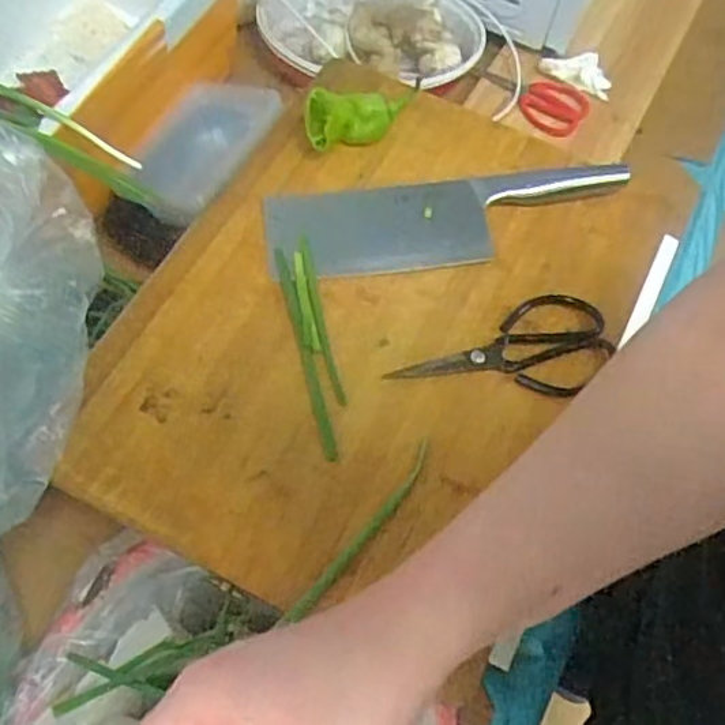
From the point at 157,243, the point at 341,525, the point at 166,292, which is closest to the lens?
the point at 341,525

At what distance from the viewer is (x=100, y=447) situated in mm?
534

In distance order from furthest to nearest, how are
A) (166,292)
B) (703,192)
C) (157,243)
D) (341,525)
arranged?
(703,192) → (157,243) → (166,292) → (341,525)

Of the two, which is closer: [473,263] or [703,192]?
[473,263]

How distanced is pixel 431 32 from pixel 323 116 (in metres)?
0.369

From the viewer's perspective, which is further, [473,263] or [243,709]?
[473,263]

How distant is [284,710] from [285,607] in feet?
0.756

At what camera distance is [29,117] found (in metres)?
0.638

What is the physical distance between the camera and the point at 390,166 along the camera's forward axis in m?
0.680

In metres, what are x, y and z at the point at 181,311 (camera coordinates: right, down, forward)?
(-0.140, -0.040, 0.595)

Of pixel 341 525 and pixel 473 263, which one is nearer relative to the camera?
pixel 341 525

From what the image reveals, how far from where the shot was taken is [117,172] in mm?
672

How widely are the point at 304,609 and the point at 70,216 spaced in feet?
1.148

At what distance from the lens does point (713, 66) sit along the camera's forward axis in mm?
1005

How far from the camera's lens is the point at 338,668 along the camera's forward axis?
27.5cm

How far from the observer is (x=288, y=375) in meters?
0.575

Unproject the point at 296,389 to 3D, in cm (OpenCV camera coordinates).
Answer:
(-4.9, 2.0, 57.0)

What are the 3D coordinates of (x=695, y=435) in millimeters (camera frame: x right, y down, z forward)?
(132, 29, 305)

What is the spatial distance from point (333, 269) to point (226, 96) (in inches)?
12.07

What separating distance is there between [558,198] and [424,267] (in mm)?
136

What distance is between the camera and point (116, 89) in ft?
2.430

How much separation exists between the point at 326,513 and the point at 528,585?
0.252 metres

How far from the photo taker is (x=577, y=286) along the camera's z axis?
64.0 cm
